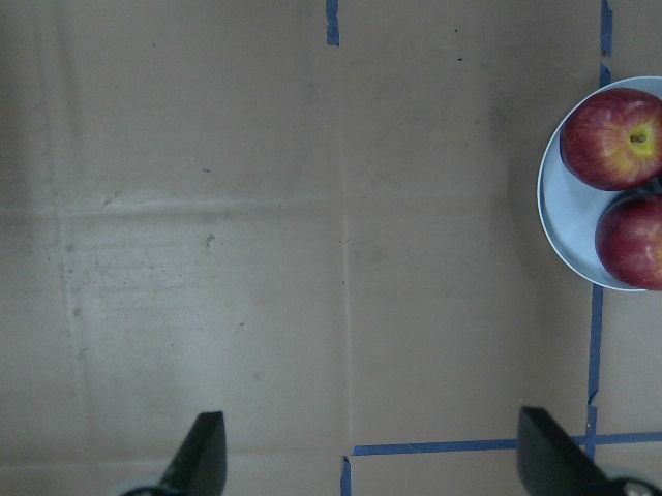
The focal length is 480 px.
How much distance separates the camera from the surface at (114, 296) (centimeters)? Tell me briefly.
43.6 centimetres, roughly.
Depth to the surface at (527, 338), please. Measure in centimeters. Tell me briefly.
44.9 centimetres.
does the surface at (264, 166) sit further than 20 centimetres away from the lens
yes
